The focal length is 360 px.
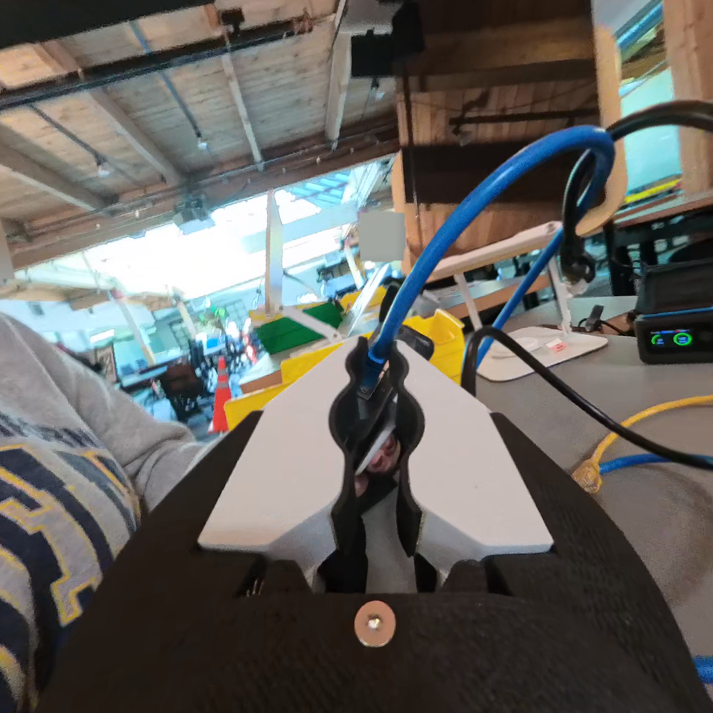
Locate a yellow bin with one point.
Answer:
(441, 333)

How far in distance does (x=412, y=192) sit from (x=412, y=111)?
0.130m

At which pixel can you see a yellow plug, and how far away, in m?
(590,476), 0.209 m

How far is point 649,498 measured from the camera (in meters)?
0.199

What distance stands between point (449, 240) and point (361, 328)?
0.881m

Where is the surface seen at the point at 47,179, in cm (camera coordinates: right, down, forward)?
(-361.0, -205.8, 458.2)

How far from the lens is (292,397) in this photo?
0.103 meters

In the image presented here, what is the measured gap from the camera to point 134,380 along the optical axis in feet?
13.547

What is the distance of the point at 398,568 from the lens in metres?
0.221

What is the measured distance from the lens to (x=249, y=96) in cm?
451.0

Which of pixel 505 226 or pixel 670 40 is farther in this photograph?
pixel 670 40

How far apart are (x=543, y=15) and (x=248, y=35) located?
11.780ft

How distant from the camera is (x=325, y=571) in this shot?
22.4cm

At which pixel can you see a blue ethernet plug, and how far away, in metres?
[372, 377], 0.145 metres

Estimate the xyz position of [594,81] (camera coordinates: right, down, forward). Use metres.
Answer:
(0.273, -0.312, 0.407)

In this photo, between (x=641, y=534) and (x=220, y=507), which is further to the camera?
(x=641, y=534)

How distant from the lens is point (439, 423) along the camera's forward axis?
0.297 feet

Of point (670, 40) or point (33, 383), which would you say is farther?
point (670, 40)

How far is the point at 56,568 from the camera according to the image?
0.192 meters

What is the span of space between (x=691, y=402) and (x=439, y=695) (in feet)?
1.101
